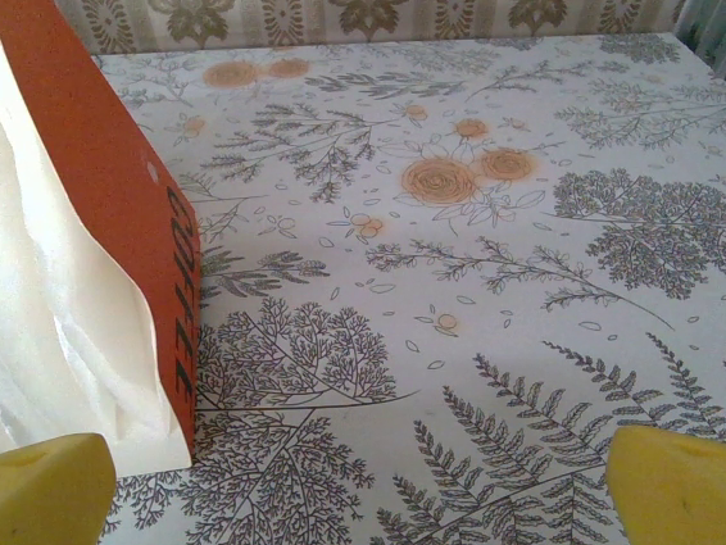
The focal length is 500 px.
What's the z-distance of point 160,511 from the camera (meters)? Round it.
Around 0.16 m.
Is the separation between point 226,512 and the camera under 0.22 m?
Yes.
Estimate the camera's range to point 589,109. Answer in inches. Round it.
Around 13 in.
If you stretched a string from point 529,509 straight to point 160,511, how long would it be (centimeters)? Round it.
Around 12 cm.
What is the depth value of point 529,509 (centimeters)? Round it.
Around 16 cm.
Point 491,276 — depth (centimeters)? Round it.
Around 23 cm.
